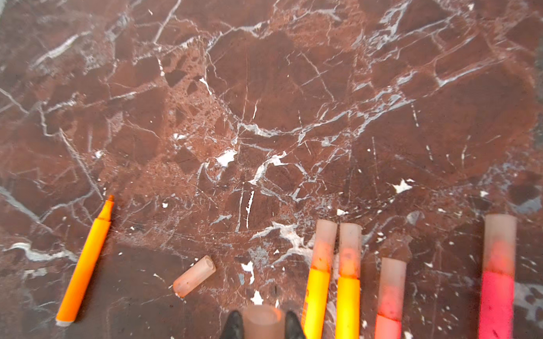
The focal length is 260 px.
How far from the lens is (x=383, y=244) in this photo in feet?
0.664

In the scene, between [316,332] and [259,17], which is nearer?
[316,332]

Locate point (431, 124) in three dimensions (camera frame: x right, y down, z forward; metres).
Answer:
(0.128, -0.033, 0.220)

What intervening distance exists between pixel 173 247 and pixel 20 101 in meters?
0.372

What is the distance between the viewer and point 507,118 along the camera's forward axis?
8.17 inches

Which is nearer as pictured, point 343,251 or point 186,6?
point 343,251

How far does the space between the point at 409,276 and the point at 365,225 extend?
43mm

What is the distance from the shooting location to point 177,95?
306mm

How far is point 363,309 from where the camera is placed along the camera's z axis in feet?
0.633

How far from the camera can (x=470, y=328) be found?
0.572 feet

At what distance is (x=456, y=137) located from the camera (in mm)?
212

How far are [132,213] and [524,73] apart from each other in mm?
364

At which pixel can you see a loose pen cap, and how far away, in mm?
(195,276), 222 mm

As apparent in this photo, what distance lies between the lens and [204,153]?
271 millimetres

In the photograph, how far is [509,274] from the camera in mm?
167

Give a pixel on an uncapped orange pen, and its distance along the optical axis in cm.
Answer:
[85,261], 25.5 cm

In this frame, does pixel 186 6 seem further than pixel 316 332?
Yes

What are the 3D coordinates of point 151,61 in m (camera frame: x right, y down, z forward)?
(-0.156, -0.130, 0.337)

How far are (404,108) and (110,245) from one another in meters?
0.307
